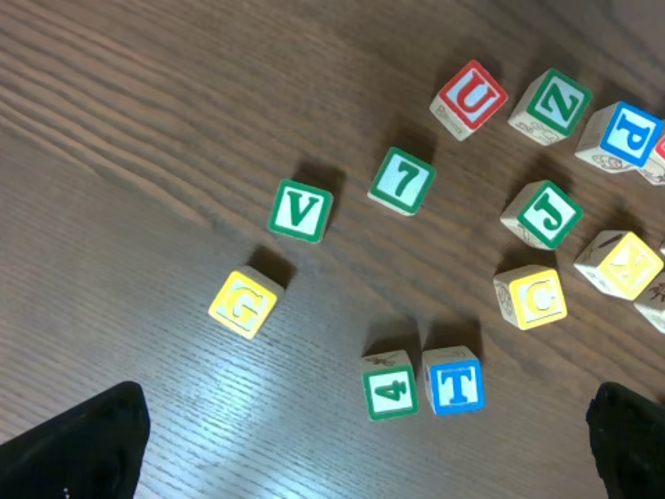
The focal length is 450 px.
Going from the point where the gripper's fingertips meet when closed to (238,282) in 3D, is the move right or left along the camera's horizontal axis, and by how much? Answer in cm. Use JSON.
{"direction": "left", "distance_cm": 5.9}

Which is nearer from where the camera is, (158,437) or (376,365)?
(376,365)

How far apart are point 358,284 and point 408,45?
0.155 meters

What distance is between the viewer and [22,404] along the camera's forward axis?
0.303 metres

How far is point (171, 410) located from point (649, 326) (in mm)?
319

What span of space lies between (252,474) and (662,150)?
1.064 feet

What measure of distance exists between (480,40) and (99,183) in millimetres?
256

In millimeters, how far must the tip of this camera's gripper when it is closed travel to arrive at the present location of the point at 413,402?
180

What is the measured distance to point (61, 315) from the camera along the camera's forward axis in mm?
299

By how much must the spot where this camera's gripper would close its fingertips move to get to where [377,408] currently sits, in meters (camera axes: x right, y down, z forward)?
(0.021, 0.059, 0.167)

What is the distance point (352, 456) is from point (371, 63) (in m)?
0.254

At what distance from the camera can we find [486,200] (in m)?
0.282

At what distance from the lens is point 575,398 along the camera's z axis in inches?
11.29

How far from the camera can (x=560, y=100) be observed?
0.248 meters

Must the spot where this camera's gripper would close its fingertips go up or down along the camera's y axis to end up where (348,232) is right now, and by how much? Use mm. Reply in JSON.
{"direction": "up", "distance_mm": 45}

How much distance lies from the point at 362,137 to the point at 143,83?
14.0cm

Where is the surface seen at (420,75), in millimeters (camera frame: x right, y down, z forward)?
(56, -110, 280)

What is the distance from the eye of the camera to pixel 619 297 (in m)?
0.281

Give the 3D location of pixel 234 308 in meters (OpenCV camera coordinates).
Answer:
(-0.055, 0.034, 0.262)

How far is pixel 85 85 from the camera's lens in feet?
0.951

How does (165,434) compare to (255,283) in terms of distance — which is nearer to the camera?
(255,283)

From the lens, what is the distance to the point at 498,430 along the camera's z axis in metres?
0.290

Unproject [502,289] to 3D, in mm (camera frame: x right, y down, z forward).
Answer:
(105, 24, 271)

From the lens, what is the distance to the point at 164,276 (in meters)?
0.294
